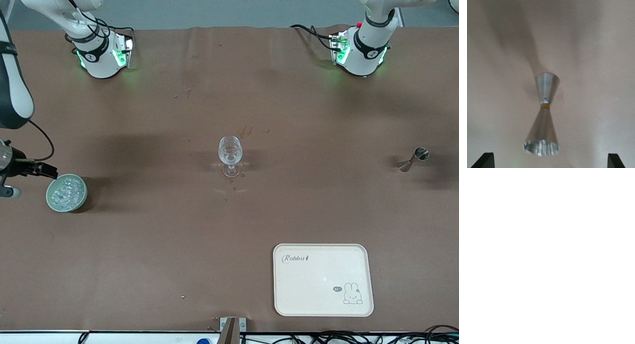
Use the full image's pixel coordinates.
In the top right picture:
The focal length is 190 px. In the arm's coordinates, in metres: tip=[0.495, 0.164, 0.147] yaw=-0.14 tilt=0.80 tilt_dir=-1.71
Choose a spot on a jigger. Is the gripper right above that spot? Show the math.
Jigger: at (543, 119)
Where the gripper would land: (553, 48)
Offset right in the picture ≈ -0.016 m
Offset up in the picture ≈ -0.057 m
Picture right, in the arm's axes = (cos(yaw), sin(yaw)) = (cos(-0.14), sin(-0.14)) = (0.990, -0.140)
Picture up, in the arm's axes = (-sin(yaw), cos(yaw)) = (0.140, 0.990)
Move = offset right × picture right + offset up × picture up = -0.016 × (0.990, -0.140) + (-0.057) × (0.140, 0.990) = (-0.024, -0.054) m
Goal = tip + move = (0.495, 0.164) + (-0.024, -0.054) = (0.471, 0.110) m
Length of the move = √((-0.024)² + (-0.054)²) = 0.059 m
Lined up (within 0.02 m)? 0.059 ≥ 0.02, so no
